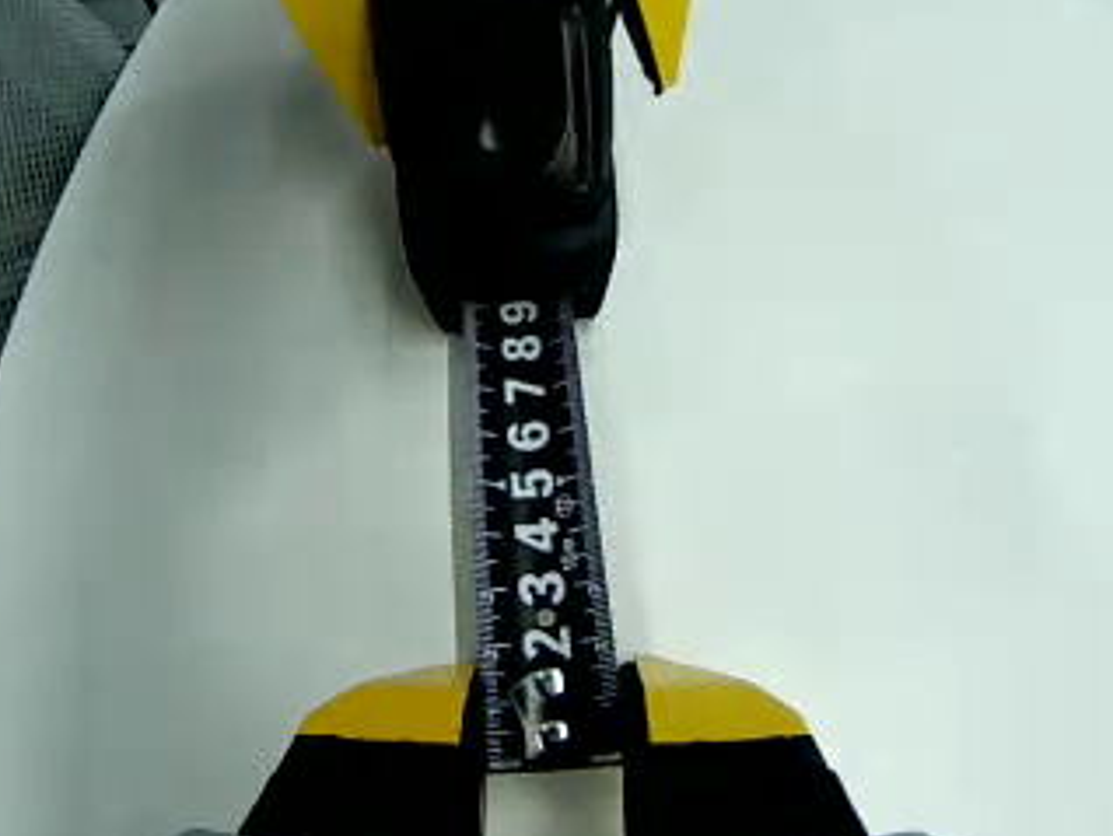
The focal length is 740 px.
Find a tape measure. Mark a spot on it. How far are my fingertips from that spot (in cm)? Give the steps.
Where the fingertips would meet: pixel (553, 658), depth: about 12.5 cm
Tape measure: pixel (547, 659), depth: about 11.5 cm
Forward = object depth - fingertip depth = 11.5 - 12.5 = -1.0 cm
Right of the fingertips: about -0.1 cm
Down from the fingertips: about -0.5 cm
Distance = sqrt(forward^2 + right^2 + down^2) = sqrt((-1.0)^2 + (-0.1)^2 + (-0.5)^2) = 1.1 cm
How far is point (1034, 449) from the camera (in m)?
0.14
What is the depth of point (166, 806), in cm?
11.0
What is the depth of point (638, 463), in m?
0.15
